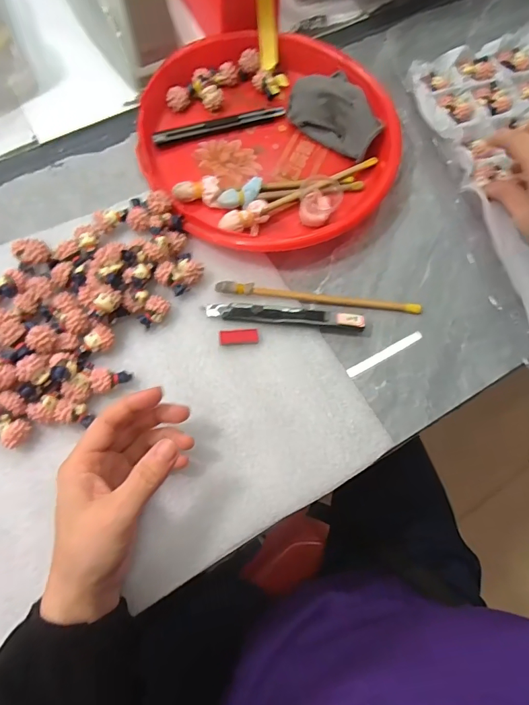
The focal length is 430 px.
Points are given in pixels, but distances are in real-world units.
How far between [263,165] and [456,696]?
1.385ft

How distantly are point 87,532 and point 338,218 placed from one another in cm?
32.6

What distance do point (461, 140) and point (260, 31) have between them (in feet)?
0.783

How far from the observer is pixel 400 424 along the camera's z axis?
1.160 feet

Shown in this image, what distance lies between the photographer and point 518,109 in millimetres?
440

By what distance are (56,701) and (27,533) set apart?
115mm

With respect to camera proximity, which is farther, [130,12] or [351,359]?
[130,12]

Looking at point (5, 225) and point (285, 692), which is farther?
point (5, 225)

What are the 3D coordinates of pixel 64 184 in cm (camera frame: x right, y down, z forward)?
(-19.5, -16.4, 41.9)

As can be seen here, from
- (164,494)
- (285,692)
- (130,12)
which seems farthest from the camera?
(130,12)

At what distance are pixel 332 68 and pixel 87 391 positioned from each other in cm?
40.8

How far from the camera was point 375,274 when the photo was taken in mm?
400

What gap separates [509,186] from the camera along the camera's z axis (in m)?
0.374

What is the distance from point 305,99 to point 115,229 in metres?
0.227

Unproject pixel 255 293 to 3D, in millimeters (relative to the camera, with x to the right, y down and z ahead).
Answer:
(-8, -52, 378)

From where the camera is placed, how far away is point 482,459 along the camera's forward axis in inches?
40.01

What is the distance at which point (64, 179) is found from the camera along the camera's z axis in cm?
42.0

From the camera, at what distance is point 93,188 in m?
0.418

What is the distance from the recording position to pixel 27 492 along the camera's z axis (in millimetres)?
320

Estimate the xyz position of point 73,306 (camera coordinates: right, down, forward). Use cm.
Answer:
(-15.6, -3.8, 35.0)

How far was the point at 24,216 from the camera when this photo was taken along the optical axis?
404 mm

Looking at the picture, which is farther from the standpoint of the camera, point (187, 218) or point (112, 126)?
point (112, 126)

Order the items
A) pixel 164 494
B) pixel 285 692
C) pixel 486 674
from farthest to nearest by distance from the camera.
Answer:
1. pixel 164 494
2. pixel 285 692
3. pixel 486 674
